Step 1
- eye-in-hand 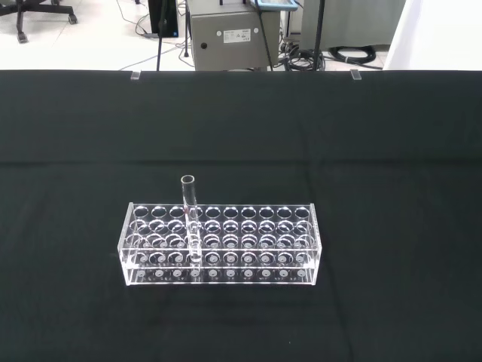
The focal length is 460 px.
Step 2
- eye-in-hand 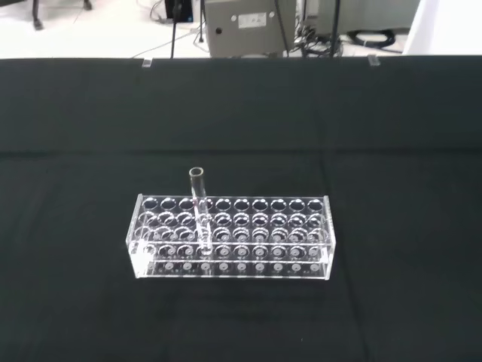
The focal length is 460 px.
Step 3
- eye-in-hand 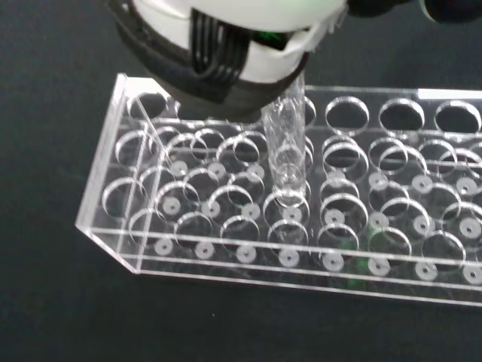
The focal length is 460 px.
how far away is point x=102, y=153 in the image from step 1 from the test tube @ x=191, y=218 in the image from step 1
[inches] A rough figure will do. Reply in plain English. My estimate is 13 inches.
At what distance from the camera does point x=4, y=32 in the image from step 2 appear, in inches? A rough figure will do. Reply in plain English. The depth is 113 inches.
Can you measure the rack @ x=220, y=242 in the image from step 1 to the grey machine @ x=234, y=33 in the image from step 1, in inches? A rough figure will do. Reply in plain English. About 65 inches apart.
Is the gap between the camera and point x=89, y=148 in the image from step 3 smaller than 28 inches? yes
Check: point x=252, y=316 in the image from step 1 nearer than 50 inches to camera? yes
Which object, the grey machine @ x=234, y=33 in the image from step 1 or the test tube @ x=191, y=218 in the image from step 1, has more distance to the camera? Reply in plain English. Looks like the grey machine.
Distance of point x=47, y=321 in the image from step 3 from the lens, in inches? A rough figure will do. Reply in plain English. 10 inches or so.
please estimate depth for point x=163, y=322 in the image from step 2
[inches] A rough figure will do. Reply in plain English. Approximately 22 inches.
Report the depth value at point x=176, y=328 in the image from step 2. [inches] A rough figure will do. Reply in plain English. It's roughly 21 inches from the lens.
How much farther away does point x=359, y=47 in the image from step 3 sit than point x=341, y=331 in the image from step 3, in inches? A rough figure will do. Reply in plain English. Point x=359, y=47 in the image from step 3 sits 3 inches further back.
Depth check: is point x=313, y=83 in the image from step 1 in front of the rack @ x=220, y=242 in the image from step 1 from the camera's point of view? no
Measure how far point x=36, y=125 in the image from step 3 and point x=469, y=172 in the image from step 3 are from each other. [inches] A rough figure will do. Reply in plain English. That's roughly 11 inches.
